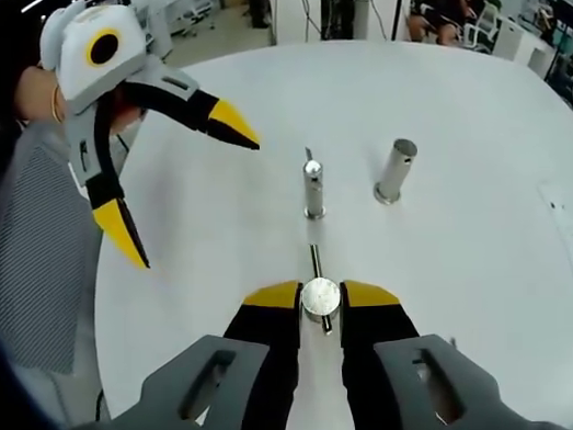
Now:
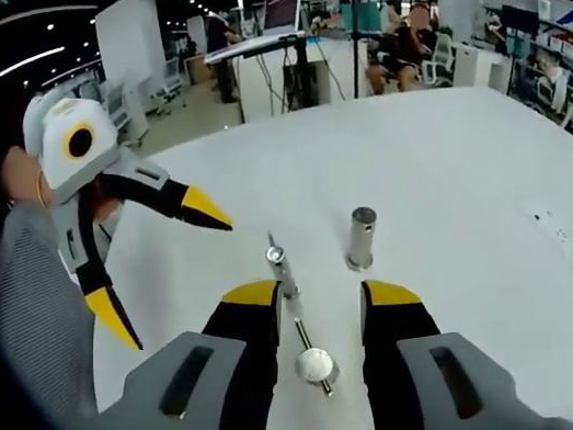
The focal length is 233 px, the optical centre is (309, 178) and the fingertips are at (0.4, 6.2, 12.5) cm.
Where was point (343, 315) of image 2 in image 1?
[363, 252]
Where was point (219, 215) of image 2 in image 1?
[247, 132]
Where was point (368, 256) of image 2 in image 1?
[396, 192]
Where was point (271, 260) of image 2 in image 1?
[308, 174]
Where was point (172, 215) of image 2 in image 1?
[196, 128]
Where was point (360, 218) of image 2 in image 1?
[402, 149]
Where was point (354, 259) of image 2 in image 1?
[383, 191]
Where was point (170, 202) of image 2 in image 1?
[196, 114]
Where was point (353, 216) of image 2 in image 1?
[394, 146]
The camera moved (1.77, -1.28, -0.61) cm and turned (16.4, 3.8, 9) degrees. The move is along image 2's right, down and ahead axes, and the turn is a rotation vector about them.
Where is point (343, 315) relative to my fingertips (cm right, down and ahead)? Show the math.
Same point in image 1: (363, 252)
Lens distortion: large, but it has little effect on this depth
Without the rotation = (363, 252) rotated by (-16.4, -3.8, -9) degrees = (371, 323)
Shift in x = 371 - 343 = 28 px
Pixels from centre = 371 - 309 = 62 px
Depth = (focal length × move right - pixels from centre × move ahead) / shift = (233 × 1.77 - 62 × (-0.61)) / 28 = (412.41 - (-37.82)) / 28 = 450.23 / 28 = 16.1 cm
Right of the camera ≈ 2.7 cm
Down from the camera ≈ 10.8 cm
From the fingertips = (right, down, depth) - fingertips = (2.7, 10.8, 16.1) - (0.4, 6.2, 12.5) = (2.3, 4.6, 3.6) cm
If I closed now, would that point be between the fingertips? no
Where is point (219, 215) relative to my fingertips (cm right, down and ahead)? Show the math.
Same point in image 1: (247, 132)
Lens distortion: too large to triangulate
Depth ≈ 17.5 cm
Right of the camera ≈ -7.2 cm
Down from the camera ≈ 2.9 cm
From the fingertips = (right, down, depth) - fingertips = (-7.2, 2.9, 17.5) - (0.4, 6.2, 12.5) = (-7.6, -3.3, 5.0) cm
If I closed now, would that point be between the fingertips? no
